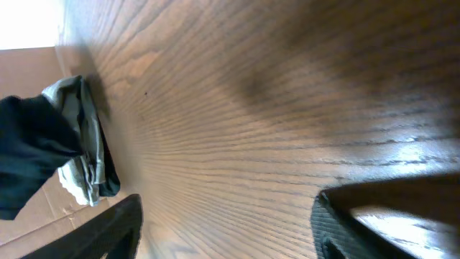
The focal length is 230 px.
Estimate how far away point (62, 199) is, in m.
0.824
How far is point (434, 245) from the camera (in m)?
0.066
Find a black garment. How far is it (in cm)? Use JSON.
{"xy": [39, 139], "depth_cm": 34.2}
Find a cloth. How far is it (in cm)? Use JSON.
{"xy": [82, 173], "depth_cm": 47.2}
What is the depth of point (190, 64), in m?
0.140
